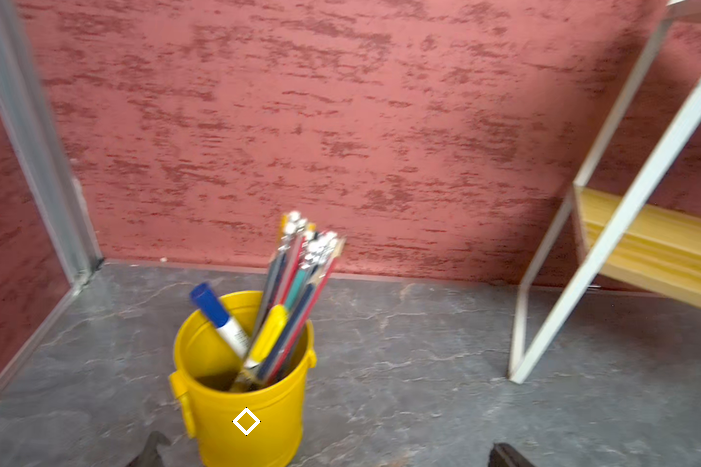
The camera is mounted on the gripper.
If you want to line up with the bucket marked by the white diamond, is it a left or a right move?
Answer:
left
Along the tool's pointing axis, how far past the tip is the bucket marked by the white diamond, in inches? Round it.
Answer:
4 inches
